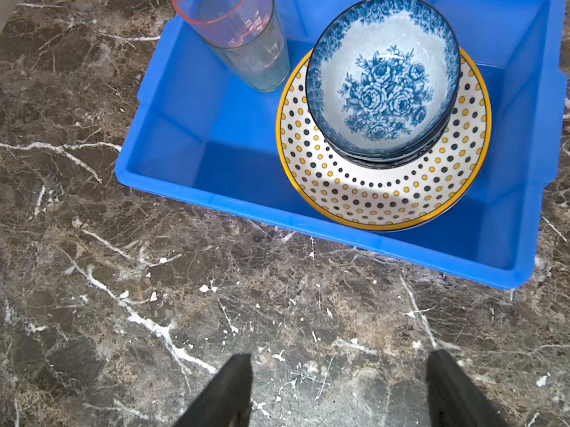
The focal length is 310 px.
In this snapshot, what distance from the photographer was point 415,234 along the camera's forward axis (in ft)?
0.989

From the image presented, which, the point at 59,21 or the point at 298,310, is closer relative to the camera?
the point at 298,310

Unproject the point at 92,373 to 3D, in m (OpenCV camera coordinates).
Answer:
(-0.212, 0.168, 0.404)

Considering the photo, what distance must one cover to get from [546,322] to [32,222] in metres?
0.622

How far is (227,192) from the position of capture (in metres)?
0.383

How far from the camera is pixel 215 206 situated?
0.908 feet

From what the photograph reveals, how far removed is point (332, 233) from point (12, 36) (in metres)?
0.638

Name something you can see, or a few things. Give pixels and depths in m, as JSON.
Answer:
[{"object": "blue-and-white flower bowl", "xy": [386, 78], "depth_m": 0.260}, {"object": "greenish tumbler", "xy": [264, 66], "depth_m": 0.337}, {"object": "dotted yellow-rimmed plate", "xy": [376, 192], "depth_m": 0.295}]

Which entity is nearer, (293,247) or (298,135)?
(298,135)

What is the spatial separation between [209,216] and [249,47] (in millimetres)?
187

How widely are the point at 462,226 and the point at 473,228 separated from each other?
1.1 centimetres

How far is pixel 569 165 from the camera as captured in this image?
0.266 m

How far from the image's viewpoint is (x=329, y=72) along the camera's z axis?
0.256 metres

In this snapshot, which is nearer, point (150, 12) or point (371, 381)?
point (371, 381)

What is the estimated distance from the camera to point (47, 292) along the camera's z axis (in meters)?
0.446

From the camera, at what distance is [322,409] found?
12.26 inches

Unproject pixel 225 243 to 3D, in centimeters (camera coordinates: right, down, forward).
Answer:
(-6.6, 3.2, 37.8)

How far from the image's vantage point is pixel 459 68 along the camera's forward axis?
0.626ft
